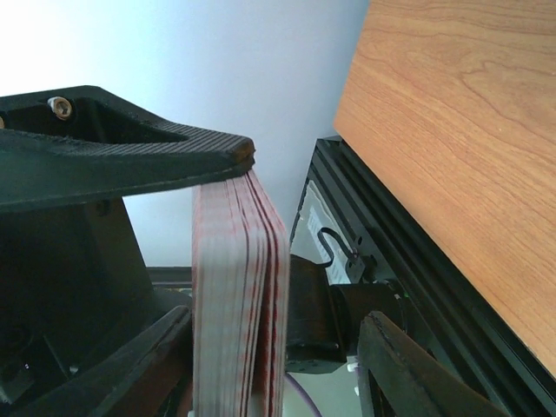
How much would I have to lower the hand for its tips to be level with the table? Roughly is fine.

17 cm.

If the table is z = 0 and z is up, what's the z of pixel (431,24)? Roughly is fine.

0 cm.

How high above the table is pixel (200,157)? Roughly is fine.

20 cm.

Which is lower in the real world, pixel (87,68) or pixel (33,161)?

Pixel (33,161).

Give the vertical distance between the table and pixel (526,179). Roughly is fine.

0 cm.

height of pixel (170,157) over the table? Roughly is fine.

20 cm.

